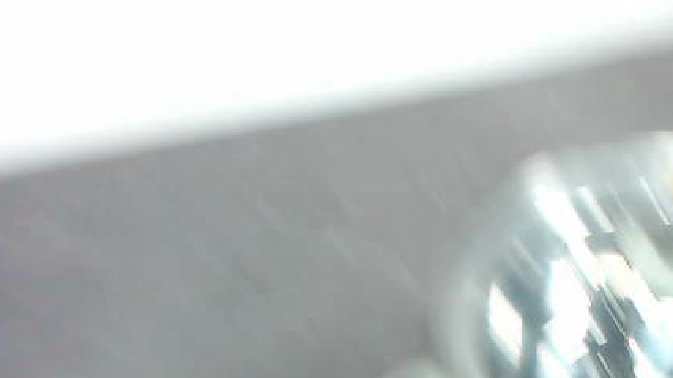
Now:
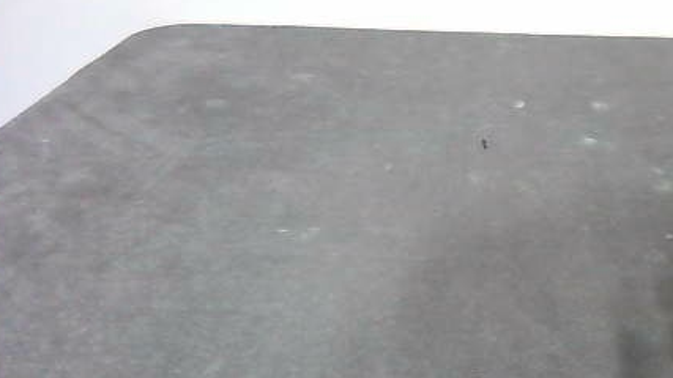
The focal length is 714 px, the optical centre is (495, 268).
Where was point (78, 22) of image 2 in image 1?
out of view
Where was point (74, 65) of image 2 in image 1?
out of view
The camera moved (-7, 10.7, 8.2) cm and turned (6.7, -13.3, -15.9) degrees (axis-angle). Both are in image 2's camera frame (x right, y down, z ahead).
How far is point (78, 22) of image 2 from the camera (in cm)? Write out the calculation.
Same point in image 1: out of view, so can't triangulate
Depth by eye ~ 72.5 cm
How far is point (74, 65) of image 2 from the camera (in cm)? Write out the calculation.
Same point in image 1: out of view, so can't triangulate
Depth by eye ~ 74.6 cm
